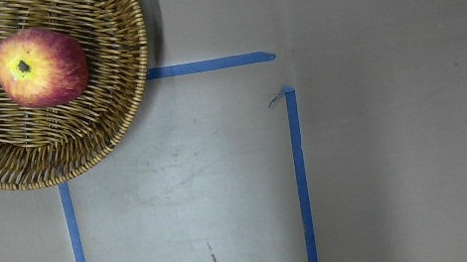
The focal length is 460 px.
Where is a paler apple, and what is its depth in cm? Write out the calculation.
Location: (39, 63)
Opposite edges: (34, 28), (47, 106)
Apparent size = sqrt((47 - 34)**2 + (106 - 28)**2) = 79 px
True size ~ 6.4 cm
Depth = focal length * true size / apparent size = 460 * 6.4 / 79 = 37.3 cm
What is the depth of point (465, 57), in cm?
44.1
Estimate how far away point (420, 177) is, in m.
0.464
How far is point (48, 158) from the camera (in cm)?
44.4
